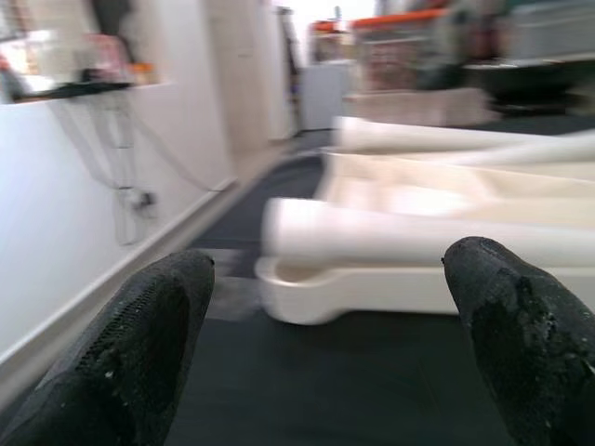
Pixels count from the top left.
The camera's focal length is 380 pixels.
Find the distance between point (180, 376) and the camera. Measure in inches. Depth: 3.0 inches.
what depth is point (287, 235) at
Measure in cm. Roughly 23.3 centimetres from the viewpoint.
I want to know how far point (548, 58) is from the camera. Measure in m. About 1.016 metres.
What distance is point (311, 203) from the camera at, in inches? I'd estimate 9.8 inches.
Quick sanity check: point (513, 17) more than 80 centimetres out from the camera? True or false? True
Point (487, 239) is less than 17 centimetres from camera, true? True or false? True
